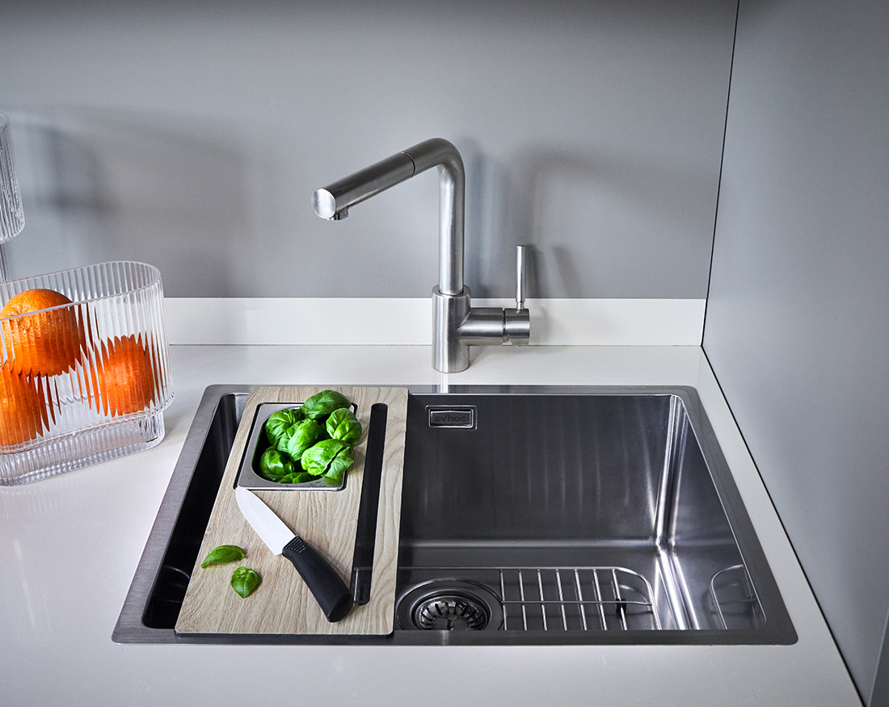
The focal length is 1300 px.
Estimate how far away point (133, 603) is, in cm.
113.3
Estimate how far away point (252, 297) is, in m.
1.55
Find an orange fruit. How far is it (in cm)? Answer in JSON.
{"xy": [124, 376], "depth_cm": 127.8}
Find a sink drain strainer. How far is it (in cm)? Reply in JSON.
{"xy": [450, 607], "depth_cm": 136.6}
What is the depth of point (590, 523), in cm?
145.4
